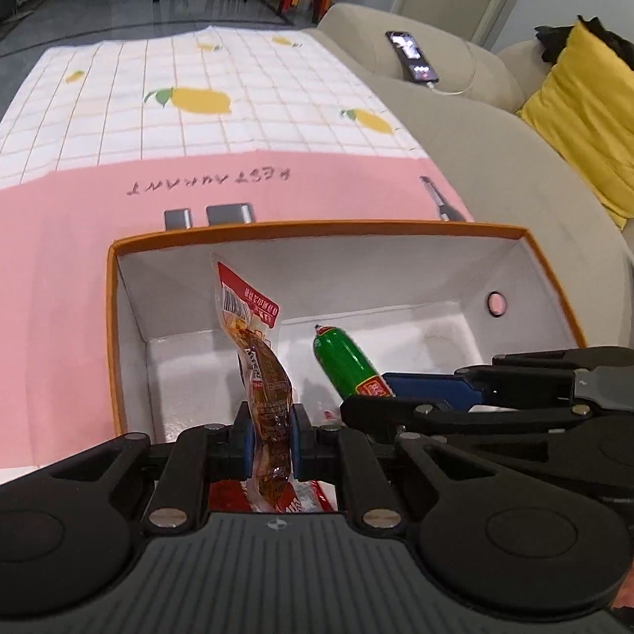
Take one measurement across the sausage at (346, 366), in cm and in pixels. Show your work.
Actual size ≈ 2.2 cm
Edges: (329, 380), (364, 353)
Apparent size = √((364 - 329)² + (380 - 353)²) = 44 px
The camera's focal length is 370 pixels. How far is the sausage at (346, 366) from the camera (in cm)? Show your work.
Depth = focal length · actual size / apparent size = 370 · 2.2 / 44 = 18.5 cm
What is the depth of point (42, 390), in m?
0.222
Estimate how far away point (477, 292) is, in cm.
29.6
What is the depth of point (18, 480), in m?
0.060
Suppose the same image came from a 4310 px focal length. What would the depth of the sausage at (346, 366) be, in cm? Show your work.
Depth = focal length · actual size / apparent size = 4310 · 2.2 / 44 = 215.5 cm
